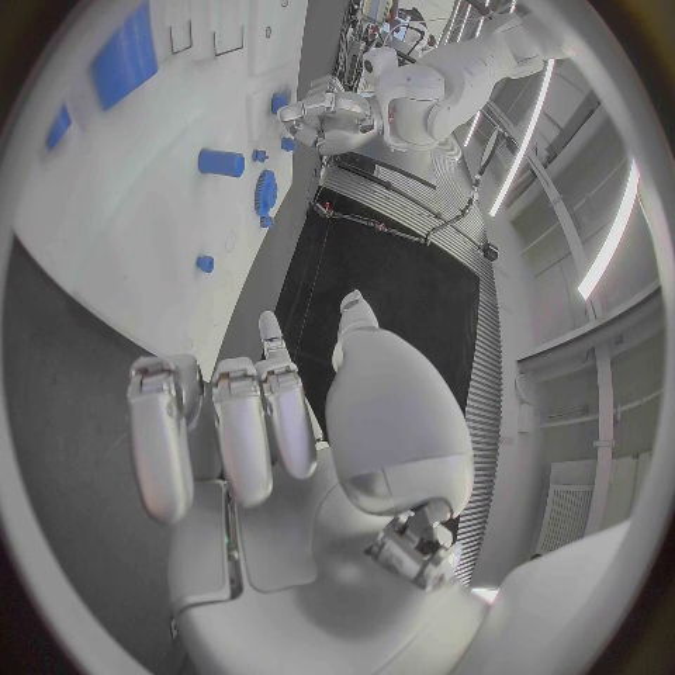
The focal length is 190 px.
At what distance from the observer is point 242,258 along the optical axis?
26.8 centimetres

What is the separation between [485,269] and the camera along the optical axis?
1319 mm

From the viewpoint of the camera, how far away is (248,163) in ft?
0.631

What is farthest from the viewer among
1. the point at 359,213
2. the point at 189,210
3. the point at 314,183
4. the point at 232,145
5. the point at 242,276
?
the point at 359,213

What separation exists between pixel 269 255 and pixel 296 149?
209mm

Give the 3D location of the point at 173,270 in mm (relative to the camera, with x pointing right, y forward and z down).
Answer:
(-128, 117, -43)

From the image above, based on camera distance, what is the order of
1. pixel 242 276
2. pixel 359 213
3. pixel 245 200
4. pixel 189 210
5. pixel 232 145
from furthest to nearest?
1. pixel 359 213
2. pixel 242 276
3. pixel 245 200
4. pixel 232 145
5. pixel 189 210

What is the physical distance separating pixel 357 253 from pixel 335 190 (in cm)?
35.2

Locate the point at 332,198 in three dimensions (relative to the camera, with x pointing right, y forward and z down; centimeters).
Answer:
(0.3, 100.6, -65.5)

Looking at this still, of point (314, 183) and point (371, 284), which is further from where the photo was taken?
point (371, 284)

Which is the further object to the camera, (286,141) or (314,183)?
(314,183)

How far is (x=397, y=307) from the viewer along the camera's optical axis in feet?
3.377

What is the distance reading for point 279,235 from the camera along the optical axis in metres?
0.438

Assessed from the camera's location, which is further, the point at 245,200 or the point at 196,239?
the point at 245,200

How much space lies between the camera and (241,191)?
7.82 inches

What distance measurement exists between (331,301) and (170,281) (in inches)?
34.66

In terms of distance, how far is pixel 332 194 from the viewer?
3.313 ft

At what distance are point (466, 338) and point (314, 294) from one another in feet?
3.325

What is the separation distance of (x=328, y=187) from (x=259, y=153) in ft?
3.203

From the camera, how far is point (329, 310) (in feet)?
3.198

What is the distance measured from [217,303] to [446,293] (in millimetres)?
1274

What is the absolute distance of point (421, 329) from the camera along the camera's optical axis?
40.62 inches

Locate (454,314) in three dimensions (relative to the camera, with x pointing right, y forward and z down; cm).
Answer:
(80.6, 109.0, -12.3)
